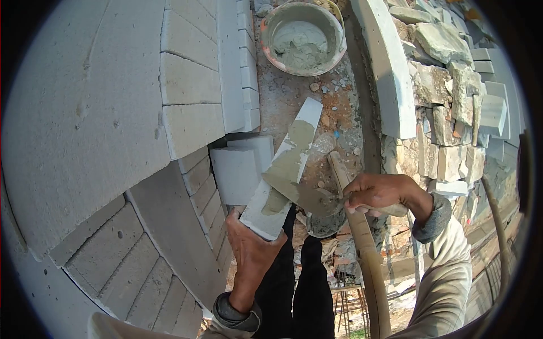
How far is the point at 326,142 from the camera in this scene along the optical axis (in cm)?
79.6

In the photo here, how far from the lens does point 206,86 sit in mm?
273

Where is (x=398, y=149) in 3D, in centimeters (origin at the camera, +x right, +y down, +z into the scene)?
(73.9, -14.0, 75.1)

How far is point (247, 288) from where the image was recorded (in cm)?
26.9

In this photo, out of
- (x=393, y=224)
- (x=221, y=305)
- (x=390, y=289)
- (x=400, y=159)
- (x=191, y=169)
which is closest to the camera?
(x=221, y=305)

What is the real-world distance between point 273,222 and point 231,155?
46.0 centimetres

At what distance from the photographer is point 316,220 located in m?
0.815

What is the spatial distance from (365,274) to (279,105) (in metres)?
0.747

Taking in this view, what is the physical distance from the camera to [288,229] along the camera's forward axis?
75.4cm

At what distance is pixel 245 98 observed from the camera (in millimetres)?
530

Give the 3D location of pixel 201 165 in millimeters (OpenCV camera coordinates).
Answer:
(-219, -32, 570)

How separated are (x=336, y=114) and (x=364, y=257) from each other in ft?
2.077

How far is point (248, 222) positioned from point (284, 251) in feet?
1.321

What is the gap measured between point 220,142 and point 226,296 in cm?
72.1

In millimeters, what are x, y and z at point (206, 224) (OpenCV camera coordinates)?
(-203, 172, 550)

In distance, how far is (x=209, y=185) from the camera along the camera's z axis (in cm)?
62.6

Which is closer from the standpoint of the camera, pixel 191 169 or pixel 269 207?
pixel 269 207

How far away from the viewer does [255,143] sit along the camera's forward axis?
74.0 cm

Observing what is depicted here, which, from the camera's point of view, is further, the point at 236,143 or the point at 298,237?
the point at 298,237

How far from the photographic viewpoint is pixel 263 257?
0.936 feet

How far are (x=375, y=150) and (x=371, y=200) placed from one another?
0.524m

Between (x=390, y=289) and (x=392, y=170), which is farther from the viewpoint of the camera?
(x=390, y=289)

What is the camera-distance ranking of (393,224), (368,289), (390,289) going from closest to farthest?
(368,289), (393,224), (390,289)
